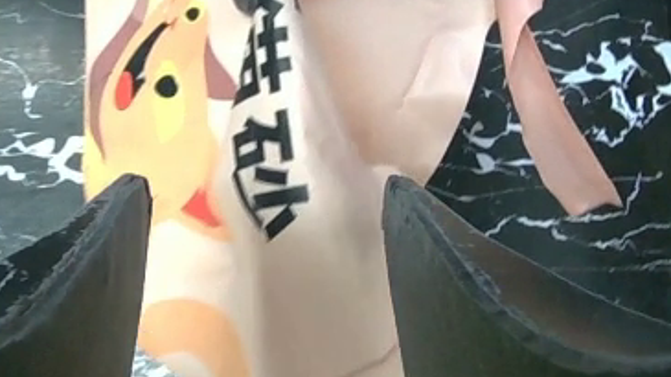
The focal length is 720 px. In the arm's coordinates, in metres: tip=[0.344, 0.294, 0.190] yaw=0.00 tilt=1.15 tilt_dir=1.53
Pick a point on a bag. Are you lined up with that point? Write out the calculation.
Bag: at (267, 124)
Where the gripper would land if lowered straight down: (266, 205)
Offset right in the picture ~ 0.000 m
Offset up in the picture ~ 0.018 m
Picture right, in the arm's axes = (cos(yaw), sin(yaw)) = (cos(0.00), sin(0.00)) = (1.000, 0.000)
Picture up, in the arm's axes = (-sin(yaw), cos(yaw)) = (0.000, 1.000)
Move = offset right * picture right + offset up * picture up = 0.000 * (1.000, 0.000) + 0.018 * (0.000, 1.000) = (0.000, 0.018) m
New position = tip + move = (0.344, 0.294) + (0.000, 0.018) = (0.344, 0.312) m
Length of the move = sqrt(0.000**2 + 0.018**2) = 0.018 m
Lined up (within 0.02 m)? 0.018 < 0.02, so yes
